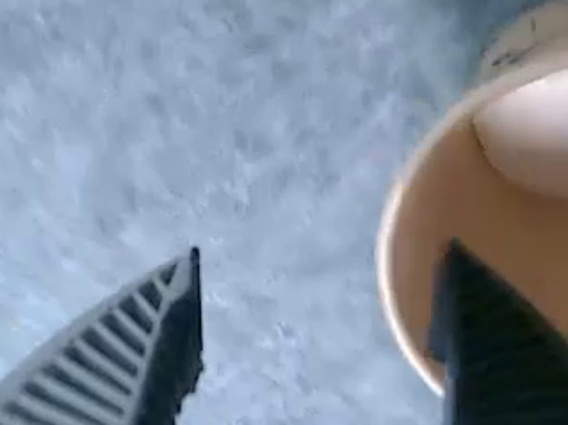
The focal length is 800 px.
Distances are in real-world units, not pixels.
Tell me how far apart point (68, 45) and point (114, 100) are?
18mm

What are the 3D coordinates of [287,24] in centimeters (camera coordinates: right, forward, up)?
(0.1, 20.0, 4.8)

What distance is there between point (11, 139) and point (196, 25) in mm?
63

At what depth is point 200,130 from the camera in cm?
21.3

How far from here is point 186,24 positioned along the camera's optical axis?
0.202m

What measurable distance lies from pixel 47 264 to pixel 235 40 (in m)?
0.088

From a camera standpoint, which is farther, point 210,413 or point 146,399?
point 210,413

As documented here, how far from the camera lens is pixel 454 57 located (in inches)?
7.81

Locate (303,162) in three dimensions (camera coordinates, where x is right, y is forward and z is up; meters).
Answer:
(0.005, 0.214, 0.013)

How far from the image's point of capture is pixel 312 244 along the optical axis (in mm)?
223

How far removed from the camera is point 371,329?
23.2 cm

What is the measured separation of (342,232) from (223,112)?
0.046 metres

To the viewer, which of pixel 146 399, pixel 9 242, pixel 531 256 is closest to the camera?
pixel 146 399

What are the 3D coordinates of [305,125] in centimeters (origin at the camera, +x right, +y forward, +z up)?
(0.6, 21.0, 2.3)

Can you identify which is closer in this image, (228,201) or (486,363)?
(486,363)

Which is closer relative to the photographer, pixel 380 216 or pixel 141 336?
pixel 141 336

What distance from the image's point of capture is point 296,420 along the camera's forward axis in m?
0.246

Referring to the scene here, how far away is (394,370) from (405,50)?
9.4cm

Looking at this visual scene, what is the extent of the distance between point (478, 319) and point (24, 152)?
15.1 centimetres

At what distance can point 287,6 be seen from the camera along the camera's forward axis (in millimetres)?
198

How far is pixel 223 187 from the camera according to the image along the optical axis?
219mm

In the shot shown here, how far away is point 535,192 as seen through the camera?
204mm

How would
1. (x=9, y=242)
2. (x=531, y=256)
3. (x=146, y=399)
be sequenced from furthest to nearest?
1. (x=9, y=242)
2. (x=531, y=256)
3. (x=146, y=399)
